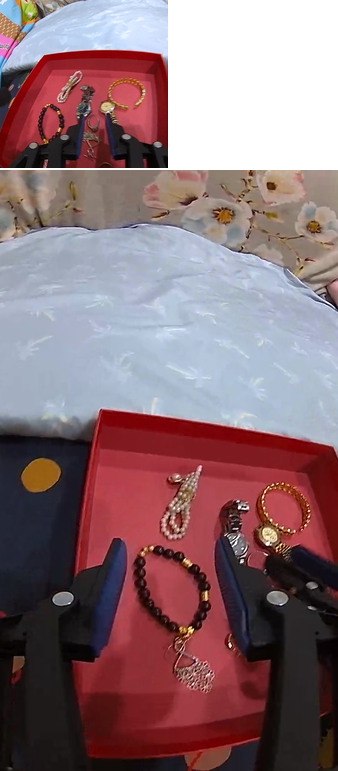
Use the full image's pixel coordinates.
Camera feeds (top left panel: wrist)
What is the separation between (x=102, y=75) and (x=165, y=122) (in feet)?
0.448

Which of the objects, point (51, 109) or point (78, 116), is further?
point (51, 109)

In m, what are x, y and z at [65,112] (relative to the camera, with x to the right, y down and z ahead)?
(-0.032, 0.048, 0.170)

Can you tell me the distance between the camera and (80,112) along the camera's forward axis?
0.507 feet

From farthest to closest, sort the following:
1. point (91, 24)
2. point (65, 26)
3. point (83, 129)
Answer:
point (65, 26) → point (91, 24) → point (83, 129)

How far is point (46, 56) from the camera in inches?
8.78

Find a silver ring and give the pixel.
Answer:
(93, 123)

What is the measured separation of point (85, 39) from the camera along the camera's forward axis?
0.240m

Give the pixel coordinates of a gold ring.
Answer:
(105, 167)

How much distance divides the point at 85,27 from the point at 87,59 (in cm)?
15.9

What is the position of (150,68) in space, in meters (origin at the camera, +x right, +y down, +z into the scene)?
(0.116, -0.030, 0.156)

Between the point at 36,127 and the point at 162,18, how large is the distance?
540mm

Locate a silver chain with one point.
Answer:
(91, 137)

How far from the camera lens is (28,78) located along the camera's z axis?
191mm

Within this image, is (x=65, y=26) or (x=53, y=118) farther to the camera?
(x=65, y=26)

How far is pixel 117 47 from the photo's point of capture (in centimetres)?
18.8

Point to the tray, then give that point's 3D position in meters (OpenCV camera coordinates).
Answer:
(102,58), at (0.033, -0.047, 0.181)

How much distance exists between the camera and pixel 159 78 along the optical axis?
0.431 feet

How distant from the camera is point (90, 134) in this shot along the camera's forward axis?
0.134 m

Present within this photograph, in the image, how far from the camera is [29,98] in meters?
0.194

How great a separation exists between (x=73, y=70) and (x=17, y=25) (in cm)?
56.6
